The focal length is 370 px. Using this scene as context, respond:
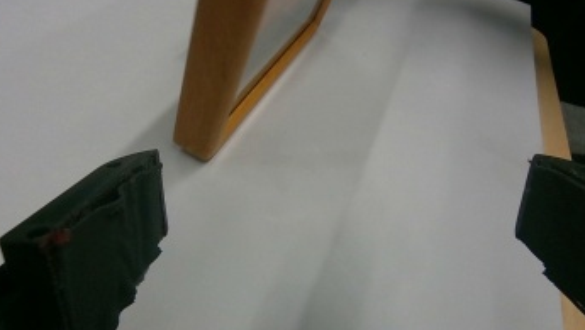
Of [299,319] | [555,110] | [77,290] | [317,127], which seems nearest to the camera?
[77,290]

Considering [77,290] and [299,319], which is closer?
[77,290]

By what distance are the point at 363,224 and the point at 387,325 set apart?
49mm

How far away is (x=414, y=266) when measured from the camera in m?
0.176

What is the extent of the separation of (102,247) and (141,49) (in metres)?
0.217

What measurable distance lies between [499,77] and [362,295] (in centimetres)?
24.1

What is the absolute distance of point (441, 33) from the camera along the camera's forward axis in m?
0.336

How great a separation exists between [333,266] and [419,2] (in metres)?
0.317

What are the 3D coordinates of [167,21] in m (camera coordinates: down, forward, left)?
(-0.109, 0.278, 0.095)

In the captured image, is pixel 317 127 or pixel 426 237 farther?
pixel 317 127

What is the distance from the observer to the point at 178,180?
188 mm

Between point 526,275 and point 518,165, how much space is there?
3.23 inches

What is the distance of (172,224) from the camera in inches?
6.79

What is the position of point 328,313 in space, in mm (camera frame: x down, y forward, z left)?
(63, 156, -15)

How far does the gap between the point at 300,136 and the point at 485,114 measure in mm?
146

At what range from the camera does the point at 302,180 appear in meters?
0.201

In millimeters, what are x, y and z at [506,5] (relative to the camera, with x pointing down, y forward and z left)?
(-183, 405, -245)

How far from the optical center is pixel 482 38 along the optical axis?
1.125ft

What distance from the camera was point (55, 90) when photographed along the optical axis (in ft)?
0.708

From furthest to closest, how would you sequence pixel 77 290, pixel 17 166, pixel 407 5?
pixel 407 5, pixel 17 166, pixel 77 290

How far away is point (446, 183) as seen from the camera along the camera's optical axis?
215 millimetres

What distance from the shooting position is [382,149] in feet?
0.737

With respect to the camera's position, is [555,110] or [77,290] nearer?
[77,290]
